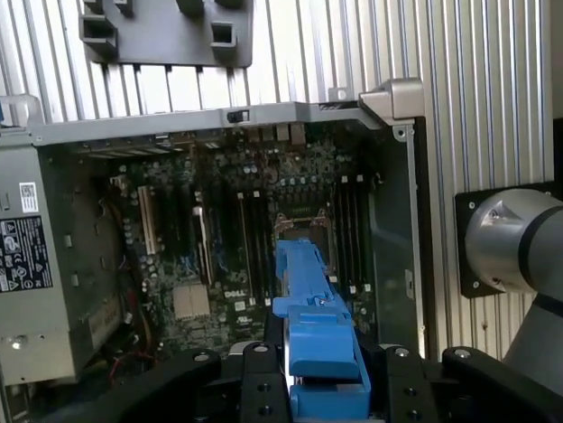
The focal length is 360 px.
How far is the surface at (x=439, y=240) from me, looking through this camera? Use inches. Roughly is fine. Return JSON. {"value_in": 21}
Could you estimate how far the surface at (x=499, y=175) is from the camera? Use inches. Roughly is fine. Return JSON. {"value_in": 21}
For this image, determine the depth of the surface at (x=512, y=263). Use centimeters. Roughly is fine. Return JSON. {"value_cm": 46}
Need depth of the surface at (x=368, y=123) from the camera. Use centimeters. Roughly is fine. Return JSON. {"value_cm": 34}
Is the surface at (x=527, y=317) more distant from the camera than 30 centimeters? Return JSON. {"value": true}
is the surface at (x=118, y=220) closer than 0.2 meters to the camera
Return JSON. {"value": false}
